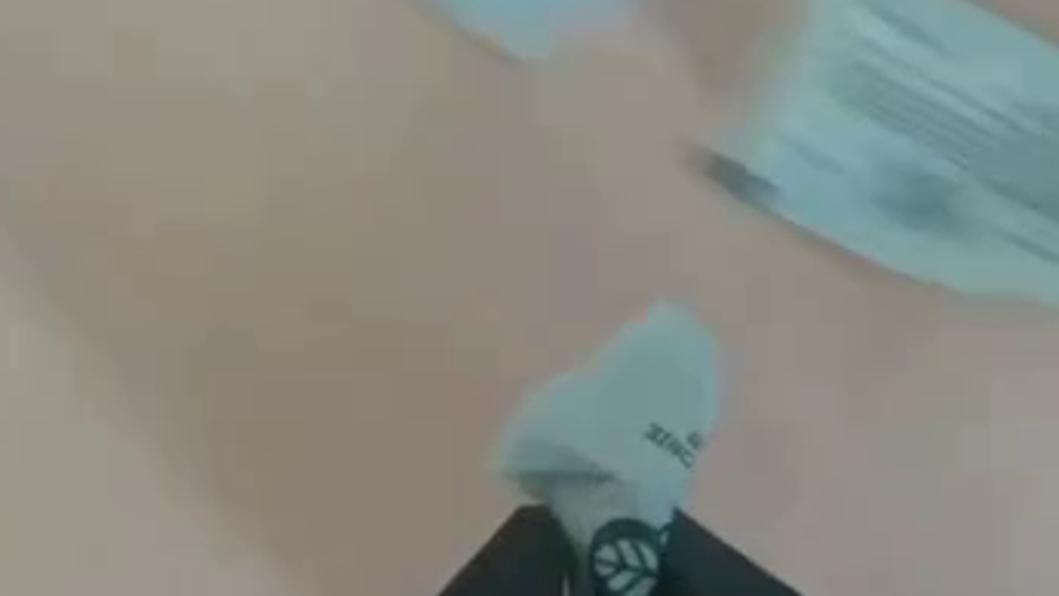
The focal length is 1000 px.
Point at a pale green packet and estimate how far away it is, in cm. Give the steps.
Position in the image: (980, 164)
Endpoints: (929, 280), (1042, 41)
Size in pixels = √((1042 - 929)² + (280 - 41)²) = 264 px
Physical size ≈ 3.2 cm
Depth = focal length · physical size / size in pixels = 1000 · 3.2 / 264 = 12.1 cm
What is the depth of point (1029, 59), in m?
0.123
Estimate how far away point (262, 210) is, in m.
0.132
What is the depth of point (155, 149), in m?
0.131
